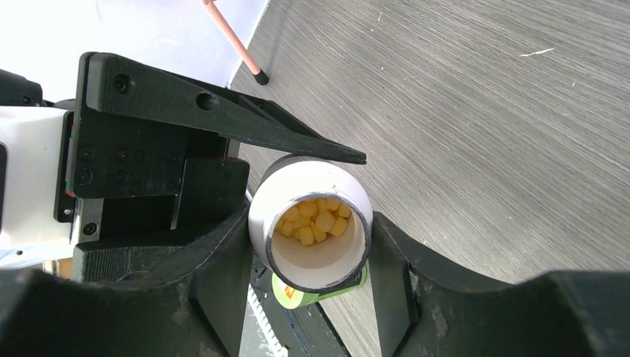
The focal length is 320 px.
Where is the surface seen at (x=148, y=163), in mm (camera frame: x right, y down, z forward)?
(-81, -8, 154)

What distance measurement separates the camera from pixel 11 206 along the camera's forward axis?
0.417ft

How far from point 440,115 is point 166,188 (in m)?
0.28

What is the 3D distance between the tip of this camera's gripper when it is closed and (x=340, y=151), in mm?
36

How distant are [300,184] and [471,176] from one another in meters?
0.25

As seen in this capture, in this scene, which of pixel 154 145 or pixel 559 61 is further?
pixel 559 61

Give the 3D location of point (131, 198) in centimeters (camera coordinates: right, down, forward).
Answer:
(-9.4, 1.0, 16.2)

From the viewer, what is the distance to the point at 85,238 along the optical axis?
14.3 centimetres

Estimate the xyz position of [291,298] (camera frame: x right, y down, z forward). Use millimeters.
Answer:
(-25, 119, 322)

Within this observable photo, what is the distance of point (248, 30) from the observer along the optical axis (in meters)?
0.60

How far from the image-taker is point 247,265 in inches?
3.79

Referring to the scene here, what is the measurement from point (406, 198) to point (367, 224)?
0.26 metres

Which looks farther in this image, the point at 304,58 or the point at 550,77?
the point at 304,58

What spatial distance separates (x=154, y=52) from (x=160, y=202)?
0.54m

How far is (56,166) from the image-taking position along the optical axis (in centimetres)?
13.5

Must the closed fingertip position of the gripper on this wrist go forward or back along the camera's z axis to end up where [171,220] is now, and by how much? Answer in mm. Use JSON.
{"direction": "forward", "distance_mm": 28}

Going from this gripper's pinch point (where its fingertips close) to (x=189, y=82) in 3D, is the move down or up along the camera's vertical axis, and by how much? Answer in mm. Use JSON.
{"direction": "up", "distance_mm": 59}

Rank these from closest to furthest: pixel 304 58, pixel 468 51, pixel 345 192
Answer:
pixel 345 192
pixel 468 51
pixel 304 58

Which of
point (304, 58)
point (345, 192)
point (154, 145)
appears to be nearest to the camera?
point (345, 192)

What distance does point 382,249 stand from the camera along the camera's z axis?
9.5cm

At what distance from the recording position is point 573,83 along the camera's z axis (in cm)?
26.0

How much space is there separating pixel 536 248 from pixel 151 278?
30.2 centimetres

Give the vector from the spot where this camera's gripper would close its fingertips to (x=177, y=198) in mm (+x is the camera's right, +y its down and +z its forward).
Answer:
(-73, -7, 25)

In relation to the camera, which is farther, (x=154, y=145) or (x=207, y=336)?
(x=154, y=145)

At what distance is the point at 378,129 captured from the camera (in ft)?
1.28

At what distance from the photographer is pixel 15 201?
0.419 ft

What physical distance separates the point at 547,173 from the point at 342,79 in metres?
0.26
